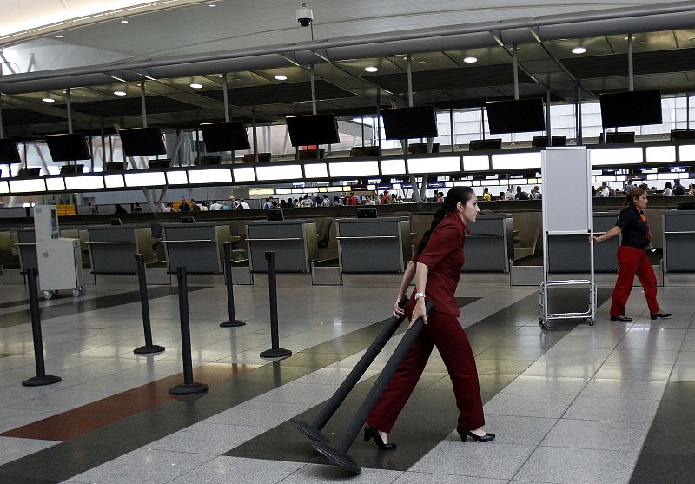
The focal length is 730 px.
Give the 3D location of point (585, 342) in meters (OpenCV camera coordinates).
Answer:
(2.46, 1.04, 7.53)

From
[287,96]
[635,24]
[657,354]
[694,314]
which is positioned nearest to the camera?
[657,354]

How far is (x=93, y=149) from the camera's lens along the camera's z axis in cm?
2489

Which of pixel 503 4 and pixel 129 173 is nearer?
pixel 503 4

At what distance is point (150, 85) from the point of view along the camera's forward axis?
15.8m

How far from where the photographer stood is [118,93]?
16797 mm

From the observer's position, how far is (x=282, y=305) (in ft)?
37.4

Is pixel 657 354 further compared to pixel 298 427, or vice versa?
pixel 657 354

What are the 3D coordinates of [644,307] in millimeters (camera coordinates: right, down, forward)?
(3928, 863, 9664)

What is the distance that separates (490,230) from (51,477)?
31.3 ft

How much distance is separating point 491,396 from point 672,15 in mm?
8059

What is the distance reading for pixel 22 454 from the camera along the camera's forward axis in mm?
4723

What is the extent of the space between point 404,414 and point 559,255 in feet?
25.3

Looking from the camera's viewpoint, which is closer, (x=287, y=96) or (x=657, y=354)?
(x=657, y=354)

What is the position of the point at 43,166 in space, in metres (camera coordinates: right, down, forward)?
(-10.85, -2.69, 26.02)

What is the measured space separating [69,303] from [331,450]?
9.84 metres

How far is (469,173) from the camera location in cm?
1570

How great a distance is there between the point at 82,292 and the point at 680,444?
12127mm

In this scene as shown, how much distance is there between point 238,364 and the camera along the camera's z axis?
7211 mm

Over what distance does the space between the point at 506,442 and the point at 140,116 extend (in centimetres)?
1799

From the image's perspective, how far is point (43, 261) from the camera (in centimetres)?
1348

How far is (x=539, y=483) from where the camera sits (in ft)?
12.4

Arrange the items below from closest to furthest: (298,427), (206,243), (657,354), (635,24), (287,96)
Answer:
(298,427) < (657,354) < (635,24) < (206,243) < (287,96)
